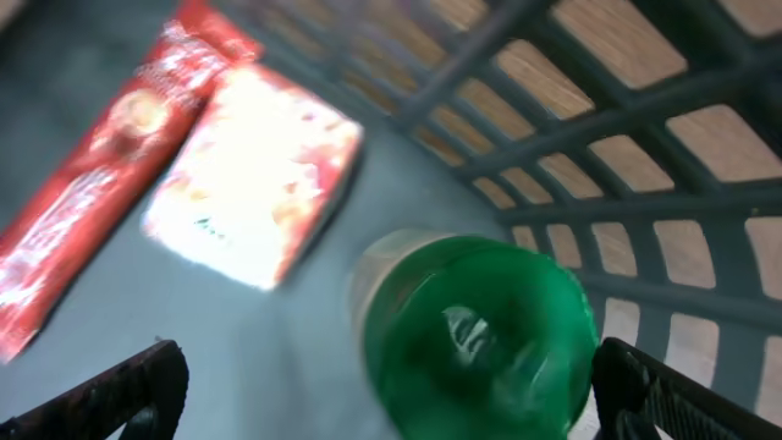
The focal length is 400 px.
Would it be wrong to deny that the red-and-white packet at [255, 171] is to the right of the red sachet at [84, 183], from the camera's perspective? Return JSON.
Answer: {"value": "yes"}
If a perception system reported the red-and-white packet at [255, 171]'s side relative to the gripper in the camera view without error, which side would it report, left or right? Return JSON.
Answer: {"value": "left"}
Which half of the frame is the better place to drop a tool that must not touch the red sachet at [84, 183], left or right? Return JSON.
Answer: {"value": "right"}
